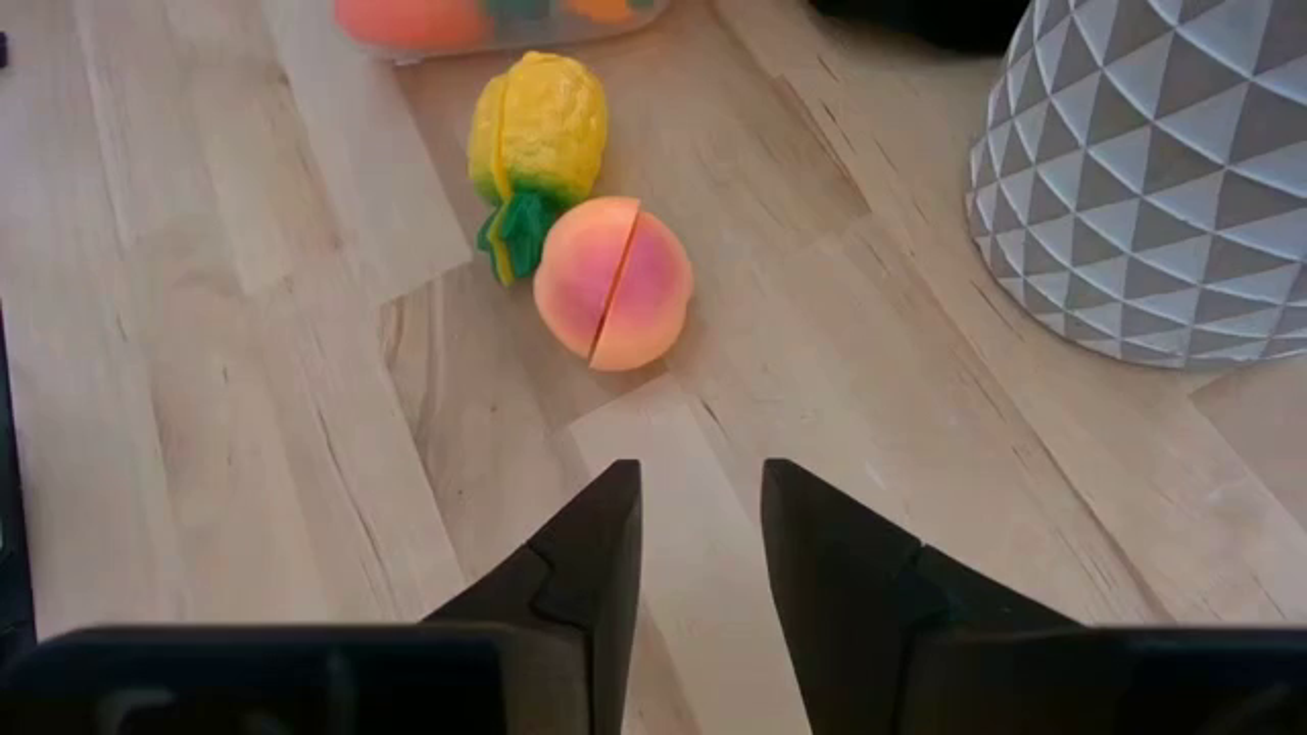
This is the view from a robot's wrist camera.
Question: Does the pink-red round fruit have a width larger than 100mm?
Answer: no

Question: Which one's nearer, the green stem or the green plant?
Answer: the green plant

